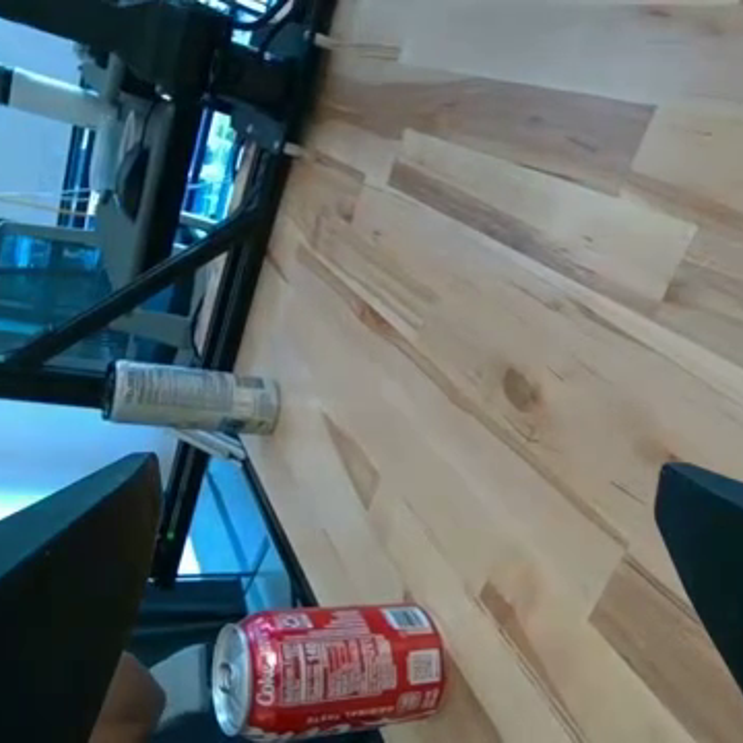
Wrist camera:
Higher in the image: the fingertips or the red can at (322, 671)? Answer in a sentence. In the image, the fingertips appear higher than the red can at (322, 671).
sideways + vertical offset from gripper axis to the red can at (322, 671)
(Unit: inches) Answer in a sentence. To center the red can at (322, 671) on the tool axis, the gripper moves 1.2 in left and 8.3 in down.
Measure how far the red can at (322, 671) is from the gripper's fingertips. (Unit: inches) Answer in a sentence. The red can at (322, 671) lies roughly 10.8 in from the fingertips.
